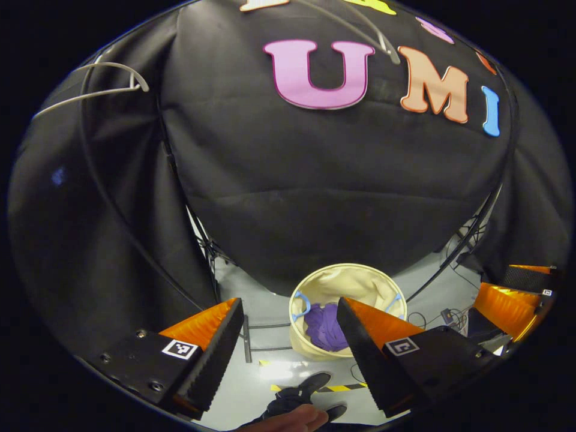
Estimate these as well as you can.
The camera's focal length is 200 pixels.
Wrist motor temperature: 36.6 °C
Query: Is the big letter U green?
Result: No, it's pink-purple.
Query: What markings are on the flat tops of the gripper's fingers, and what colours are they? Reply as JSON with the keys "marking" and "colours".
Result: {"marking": "square coded tags", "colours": ["black", "white"]}
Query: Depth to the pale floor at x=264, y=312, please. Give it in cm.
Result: 94.1
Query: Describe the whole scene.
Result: A wide fisheye view shows black fabric with colourful letters on it, including a U and an M. Below it, a cream-coloured bin holding something purple sits over a pale floor. Black and orange gripper fingers with square markers reach in from the bottom, and a person's shoes can be seen below the bin.
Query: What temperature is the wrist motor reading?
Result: The wrist motor is reading 36.6 °C.
